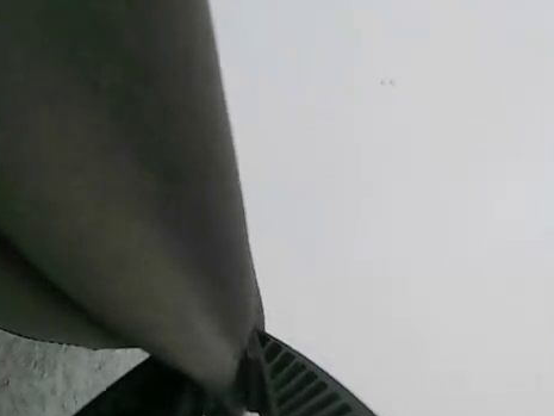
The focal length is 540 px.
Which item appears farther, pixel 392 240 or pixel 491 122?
pixel 392 240

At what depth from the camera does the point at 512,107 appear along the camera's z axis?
32.3 centimetres

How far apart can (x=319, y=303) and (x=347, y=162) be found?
4.45 inches

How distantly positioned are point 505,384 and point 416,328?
0.08 m

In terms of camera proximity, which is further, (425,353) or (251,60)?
(425,353)

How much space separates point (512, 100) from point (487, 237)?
88 millimetres

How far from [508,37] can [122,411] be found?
29.8 centimetres

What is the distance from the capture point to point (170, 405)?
0.326ft

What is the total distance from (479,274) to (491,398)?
0.10 meters

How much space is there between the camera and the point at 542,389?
383 mm

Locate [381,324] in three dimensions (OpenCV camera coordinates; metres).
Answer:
(0.078, 0.087, 0.398)

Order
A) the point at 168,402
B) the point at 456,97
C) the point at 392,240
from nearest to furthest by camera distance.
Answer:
the point at 168,402 → the point at 456,97 → the point at 392,240

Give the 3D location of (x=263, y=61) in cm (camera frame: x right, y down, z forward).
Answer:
(-0.8, -9.2, 34.6)

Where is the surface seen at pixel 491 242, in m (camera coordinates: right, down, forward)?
(0.141, 0.023, 0.354)

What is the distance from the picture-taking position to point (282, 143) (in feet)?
1.19

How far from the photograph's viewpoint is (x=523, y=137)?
1.073 ft

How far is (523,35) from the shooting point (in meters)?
0.31

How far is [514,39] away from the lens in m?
0.31

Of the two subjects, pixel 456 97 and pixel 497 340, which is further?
pixel 497 340

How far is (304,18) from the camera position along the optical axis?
0.33m

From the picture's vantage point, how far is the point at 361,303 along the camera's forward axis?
0.40 meters

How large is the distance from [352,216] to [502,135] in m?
0.11

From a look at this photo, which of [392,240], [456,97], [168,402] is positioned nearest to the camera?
[168,402]
